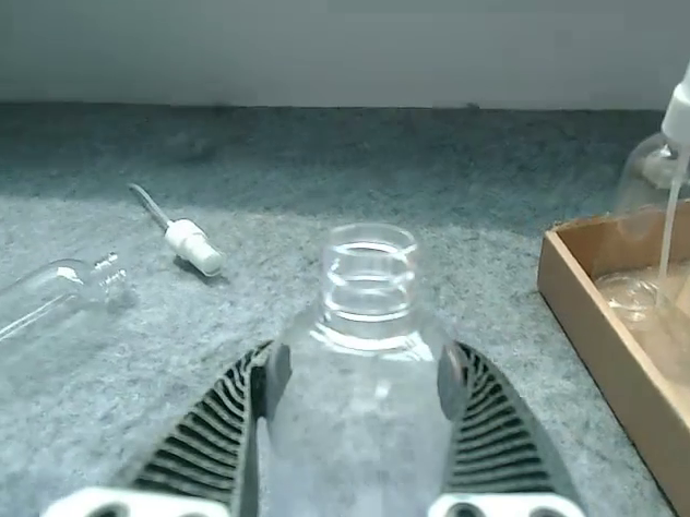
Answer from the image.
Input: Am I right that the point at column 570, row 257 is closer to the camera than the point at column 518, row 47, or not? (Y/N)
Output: Y.
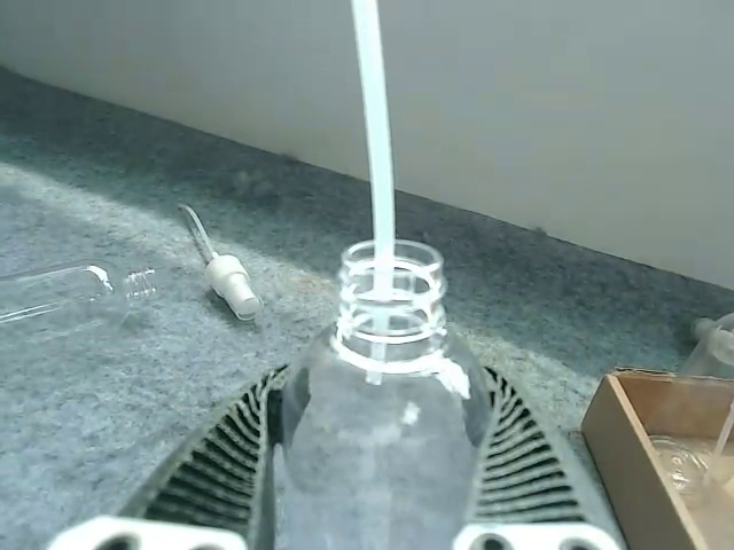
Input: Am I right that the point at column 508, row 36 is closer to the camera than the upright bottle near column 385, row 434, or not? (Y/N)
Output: N.
